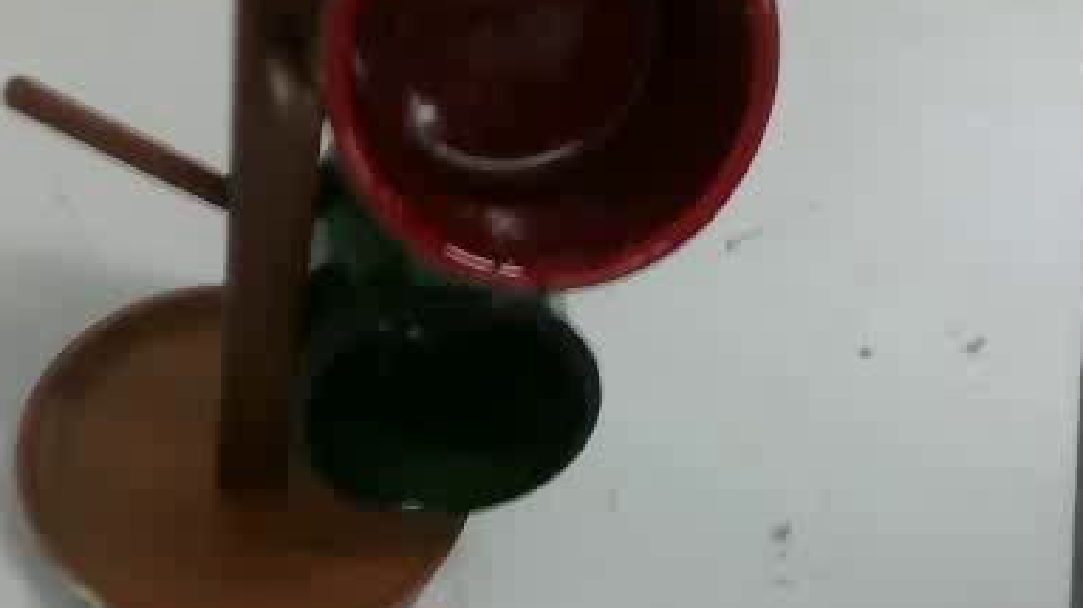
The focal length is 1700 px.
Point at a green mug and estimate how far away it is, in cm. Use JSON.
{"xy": [453, 383], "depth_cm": 52.6}
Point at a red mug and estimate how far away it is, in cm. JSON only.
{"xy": [552, 41], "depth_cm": 42.8}
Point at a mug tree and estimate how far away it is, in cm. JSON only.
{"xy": [278, 128], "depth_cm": 42.6}
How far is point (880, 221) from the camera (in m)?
0.71
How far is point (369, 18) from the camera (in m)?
0.41
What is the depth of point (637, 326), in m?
0.65
